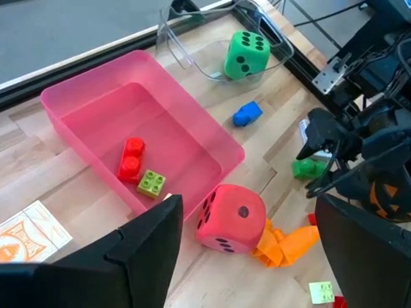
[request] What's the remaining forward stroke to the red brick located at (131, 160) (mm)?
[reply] Around 278 millimetres
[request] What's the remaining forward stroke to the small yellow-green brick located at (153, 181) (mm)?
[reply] Around 280 millimetres
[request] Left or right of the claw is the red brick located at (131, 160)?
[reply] Left
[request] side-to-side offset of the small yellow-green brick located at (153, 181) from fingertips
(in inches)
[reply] Left 4.7 inches
